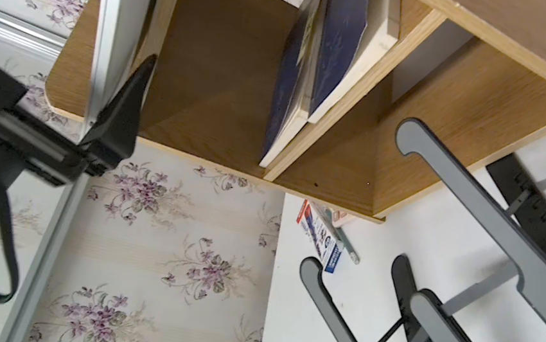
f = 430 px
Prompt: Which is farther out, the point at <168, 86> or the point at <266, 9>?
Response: The point at <266, 9>

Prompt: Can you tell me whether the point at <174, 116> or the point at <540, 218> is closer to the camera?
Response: The point at <540, 218>

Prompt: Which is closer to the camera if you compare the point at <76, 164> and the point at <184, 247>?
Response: The point at <76, 164>

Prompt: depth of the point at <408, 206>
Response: 508 mm

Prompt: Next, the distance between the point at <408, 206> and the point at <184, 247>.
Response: 535 mm

